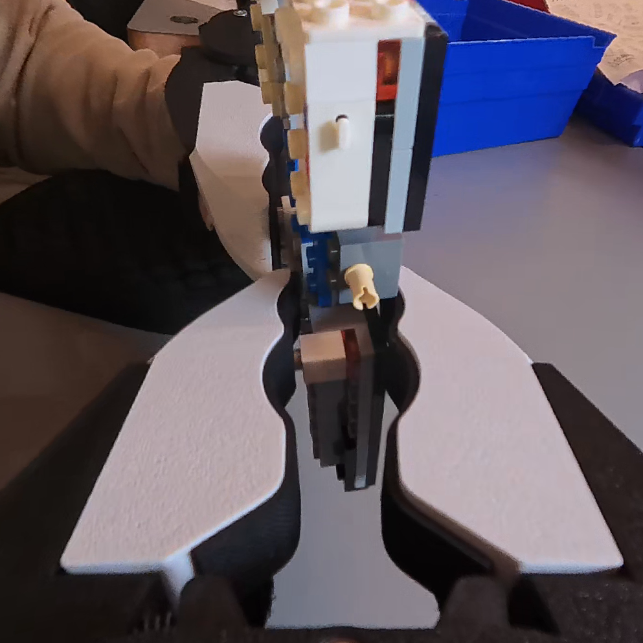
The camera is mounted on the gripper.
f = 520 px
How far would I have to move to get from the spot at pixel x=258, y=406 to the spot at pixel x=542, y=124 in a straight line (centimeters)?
53.6 centimeters

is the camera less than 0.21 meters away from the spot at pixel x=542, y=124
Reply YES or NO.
NO

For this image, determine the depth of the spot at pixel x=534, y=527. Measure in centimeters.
I'd estimate 6.7 centimeters.

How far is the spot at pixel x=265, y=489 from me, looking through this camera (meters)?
Roughly 0.073 meters from the viewpoint.

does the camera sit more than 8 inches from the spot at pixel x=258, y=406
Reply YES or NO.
NO

